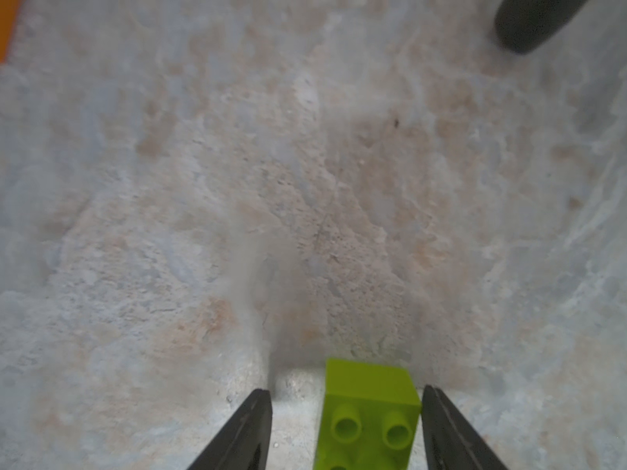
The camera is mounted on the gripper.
What distance lies between the lime-green lego brick at (373, 404) and the tips of the gripper, in cm? Number only. -> 1.5
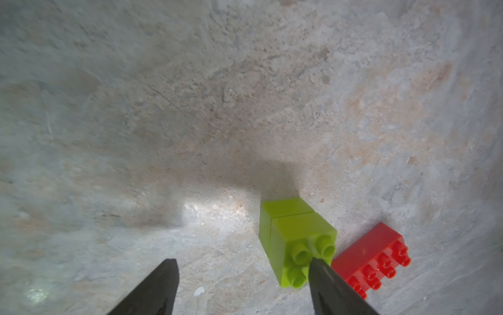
What distance lies between the long red studded plastic brick at (372, 257) and the tips of the gripper, in cm? Number only. -> 11.9
